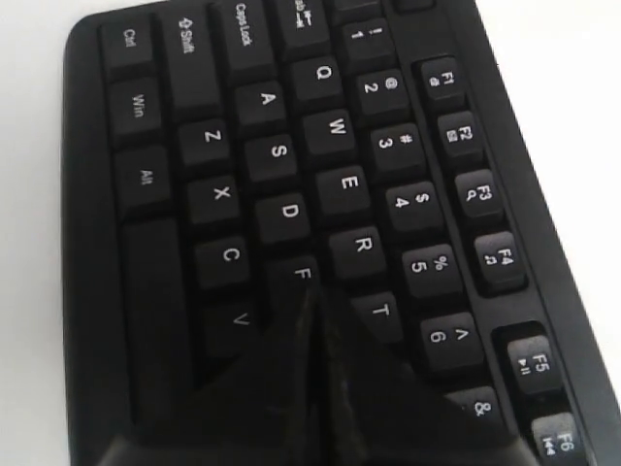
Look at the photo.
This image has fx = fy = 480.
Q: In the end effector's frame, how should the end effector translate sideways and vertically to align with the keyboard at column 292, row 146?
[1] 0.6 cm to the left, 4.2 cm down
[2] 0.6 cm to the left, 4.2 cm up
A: [2] 0.6 cm to the left, 4.2 cm up
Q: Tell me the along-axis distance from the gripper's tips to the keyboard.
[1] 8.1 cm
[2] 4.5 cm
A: [2] 4.5 cm
